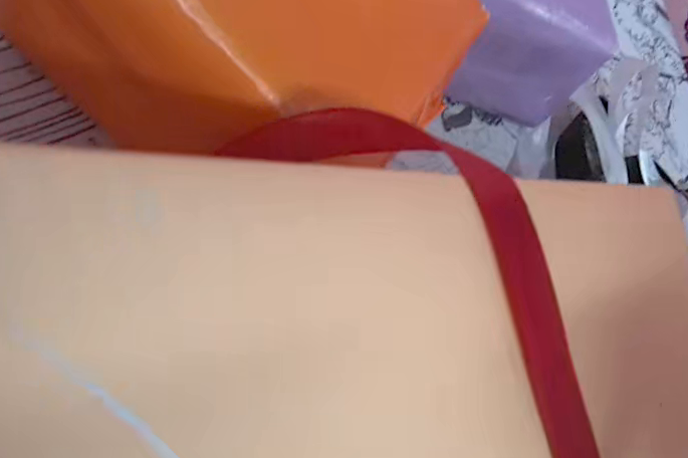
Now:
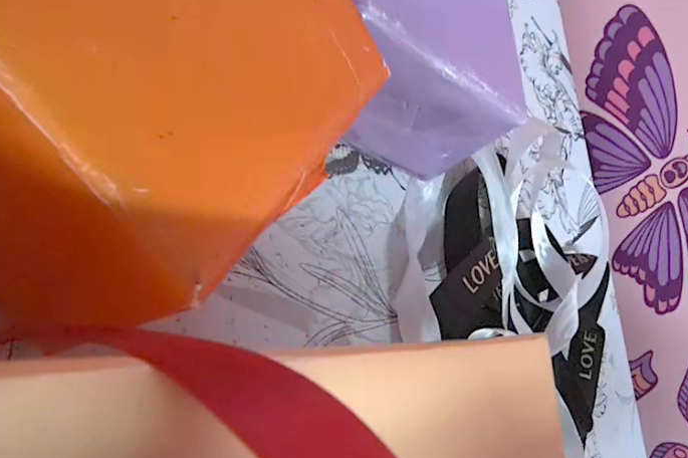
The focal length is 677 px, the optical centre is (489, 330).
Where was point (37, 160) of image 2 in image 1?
[242, 92]
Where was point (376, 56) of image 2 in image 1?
[475, 1]
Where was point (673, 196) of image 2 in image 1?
out of view
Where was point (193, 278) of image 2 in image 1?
hidden
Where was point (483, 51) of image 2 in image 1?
out of view
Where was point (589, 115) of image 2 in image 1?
out of view
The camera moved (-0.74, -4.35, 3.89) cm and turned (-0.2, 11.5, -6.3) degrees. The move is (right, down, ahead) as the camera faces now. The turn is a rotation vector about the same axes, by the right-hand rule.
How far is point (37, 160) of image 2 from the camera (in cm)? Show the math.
Match in image 1: (242, 92)
Lens distortion: small, but non-square pixels can throw off triangulation
Depth ≈ 14.8 cm
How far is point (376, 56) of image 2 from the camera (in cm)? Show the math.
Match in image 1: (475, 1)
Lens distortion: small, but non-square pixels can throw off triangulation
Depth ≈ 25.1 cm
